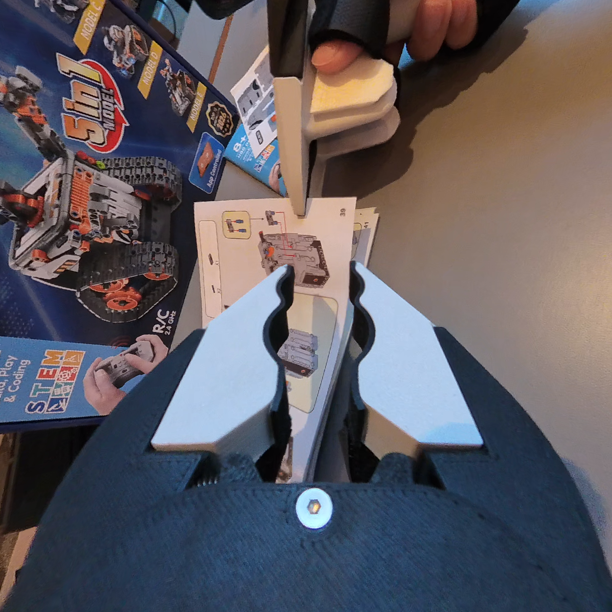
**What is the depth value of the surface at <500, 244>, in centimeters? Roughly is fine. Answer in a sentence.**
The surface at <500, 244> has a depth from the camera of 13 cm.

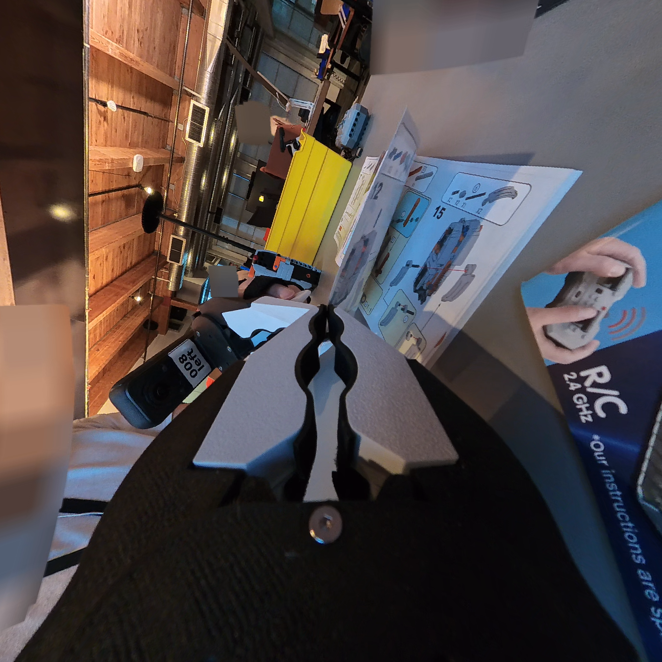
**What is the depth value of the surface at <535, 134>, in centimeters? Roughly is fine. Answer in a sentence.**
The surface at <535, 134> has a depth from the camera of 13 cm.

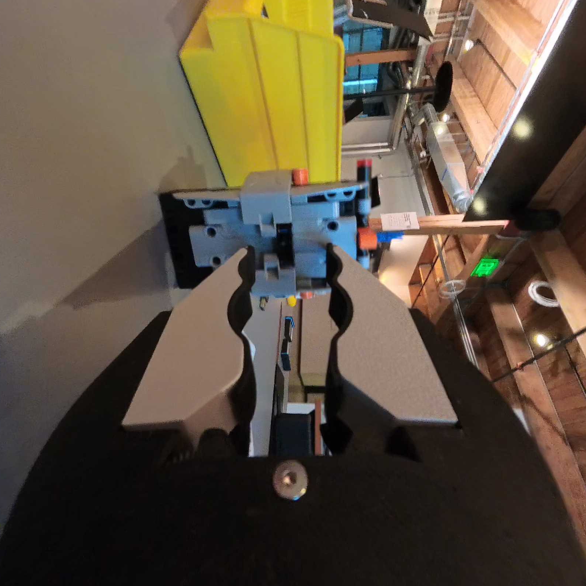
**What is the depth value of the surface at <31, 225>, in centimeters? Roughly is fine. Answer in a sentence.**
The surface at <31, 225> has a depth from the camera of 9 cm.

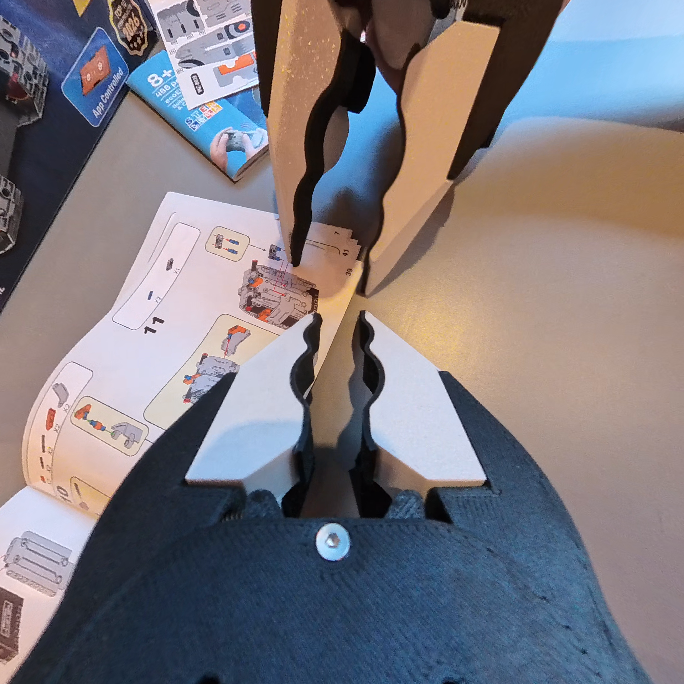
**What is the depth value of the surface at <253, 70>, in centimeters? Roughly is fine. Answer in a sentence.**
The surface at <253, 70> has a depth from the camera of 20 cm.

